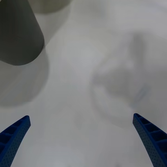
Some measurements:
1. Less than 40 centimetres between the lens and the gray bin @ (17, 31)?
Yep.
2. Camera-to-spot at (55, 91) range?
Approximately 40.1 centimetres.
3. What distance is there between the spot at (121, 15) and the gray bin @ (17, 31)?
Somewhere around 32.1 centimetres.
4. does the camera sit more than 80 centimetres from the spot at (32, 72)
Nope.
5. So how far away from us is the spot at (93, 94) in this picture?
Looks like 39.2 centimetres.
